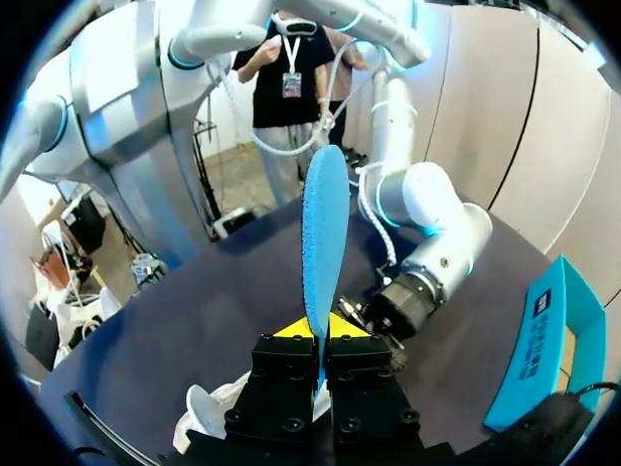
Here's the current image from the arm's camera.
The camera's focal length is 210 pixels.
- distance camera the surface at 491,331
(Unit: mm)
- About 265 millimetres
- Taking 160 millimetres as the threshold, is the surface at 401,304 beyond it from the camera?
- Yes
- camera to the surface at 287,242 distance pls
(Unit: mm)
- About 445 millimetres
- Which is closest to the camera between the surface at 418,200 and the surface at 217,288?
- The surface at 418,200
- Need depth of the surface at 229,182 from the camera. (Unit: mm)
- About 2099 millimetres
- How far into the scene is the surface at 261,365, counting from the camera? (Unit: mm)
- About 77 millimetres
